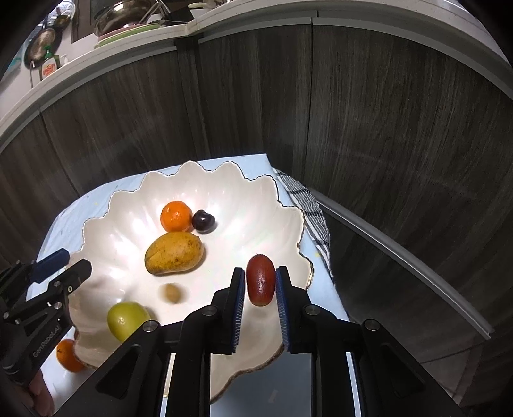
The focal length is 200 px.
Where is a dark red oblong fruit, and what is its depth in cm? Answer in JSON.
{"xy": [260, 274], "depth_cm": 11.2}
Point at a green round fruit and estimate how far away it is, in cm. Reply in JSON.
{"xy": [125, 316], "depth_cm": 13.4}
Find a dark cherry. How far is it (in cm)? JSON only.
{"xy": [204, 222], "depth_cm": 24.0}
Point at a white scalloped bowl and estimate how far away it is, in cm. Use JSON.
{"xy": [253, 222], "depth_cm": 23.3}
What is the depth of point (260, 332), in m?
0.14
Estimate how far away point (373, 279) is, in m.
0.37
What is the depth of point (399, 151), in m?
0.20
